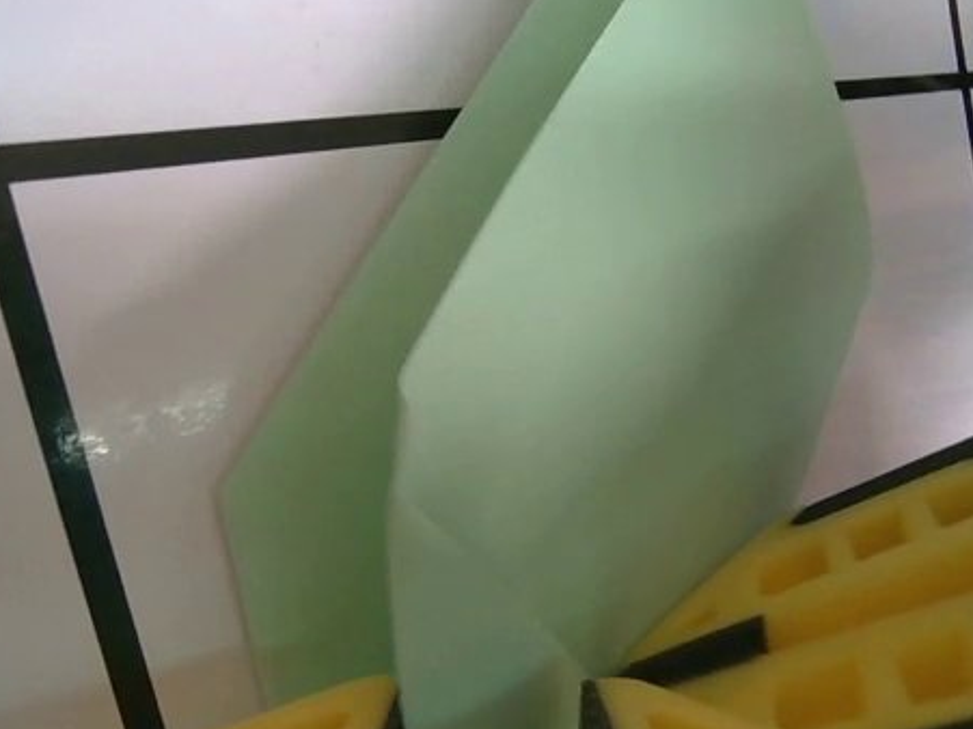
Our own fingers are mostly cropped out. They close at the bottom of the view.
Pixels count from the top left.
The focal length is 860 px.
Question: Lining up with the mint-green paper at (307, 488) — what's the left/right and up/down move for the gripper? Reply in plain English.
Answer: It needs 2.4 cm to the left and 1.7 cm up.

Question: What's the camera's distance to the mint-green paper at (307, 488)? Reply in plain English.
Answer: Estimated at 10.4 cm.

